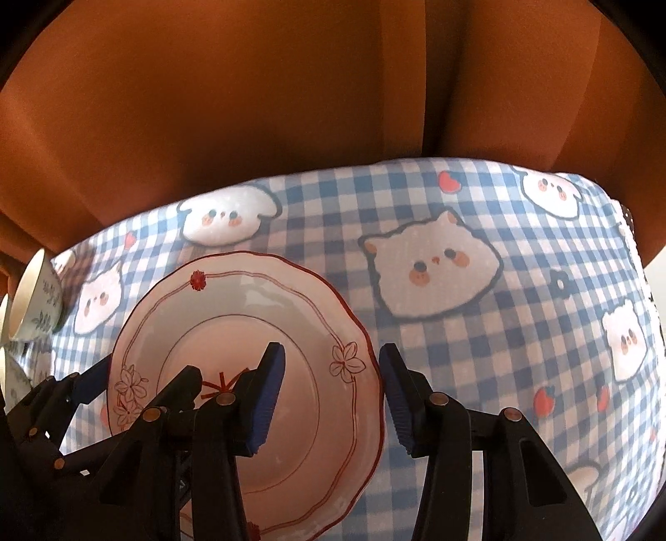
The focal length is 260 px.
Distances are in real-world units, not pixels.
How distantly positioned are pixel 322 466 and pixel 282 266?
0.326 ft

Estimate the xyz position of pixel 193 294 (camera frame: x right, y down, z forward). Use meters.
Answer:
(-0.082, 0.005, 0.137)

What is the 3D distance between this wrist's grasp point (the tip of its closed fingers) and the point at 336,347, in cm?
2.1

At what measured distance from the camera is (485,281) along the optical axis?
16.0cm

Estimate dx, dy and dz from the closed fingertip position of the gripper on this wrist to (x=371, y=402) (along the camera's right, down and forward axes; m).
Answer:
(0.015, 0.011, -0.034)

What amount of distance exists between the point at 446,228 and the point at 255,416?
0.18m

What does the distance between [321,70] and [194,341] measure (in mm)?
203

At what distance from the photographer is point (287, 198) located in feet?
0.69

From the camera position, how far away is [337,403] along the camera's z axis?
0.10m

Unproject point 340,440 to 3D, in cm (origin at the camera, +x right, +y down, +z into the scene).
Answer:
(0.4, 6.6, 9.5)

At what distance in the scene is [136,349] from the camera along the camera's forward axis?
12.5 cm

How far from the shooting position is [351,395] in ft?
0.33

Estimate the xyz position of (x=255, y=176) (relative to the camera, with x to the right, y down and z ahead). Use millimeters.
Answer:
(-73, -106, 225)

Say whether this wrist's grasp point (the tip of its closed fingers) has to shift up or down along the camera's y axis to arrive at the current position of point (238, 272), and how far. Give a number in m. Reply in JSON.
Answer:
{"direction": "up", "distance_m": 0.043}

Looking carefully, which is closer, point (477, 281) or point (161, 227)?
point (477, 281)

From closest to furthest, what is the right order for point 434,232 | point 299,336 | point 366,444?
1. point 366,444
2. point 299,336
3. point 434,232

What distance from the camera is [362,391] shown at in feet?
0.32

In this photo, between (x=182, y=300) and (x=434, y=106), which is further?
(x=434, y=106)

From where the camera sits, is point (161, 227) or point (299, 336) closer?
point (299, 336)

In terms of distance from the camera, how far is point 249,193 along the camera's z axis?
21.4 centimetres

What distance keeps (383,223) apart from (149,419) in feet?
0.62

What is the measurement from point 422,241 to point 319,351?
0.12m

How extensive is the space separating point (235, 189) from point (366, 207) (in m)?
0.12

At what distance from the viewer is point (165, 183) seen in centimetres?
21.4

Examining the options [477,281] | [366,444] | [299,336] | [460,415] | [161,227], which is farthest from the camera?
[161,227]

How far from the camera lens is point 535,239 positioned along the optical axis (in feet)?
0.56

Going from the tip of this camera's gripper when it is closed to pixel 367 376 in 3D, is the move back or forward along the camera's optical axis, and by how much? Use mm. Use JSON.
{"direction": "back", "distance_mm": 28}
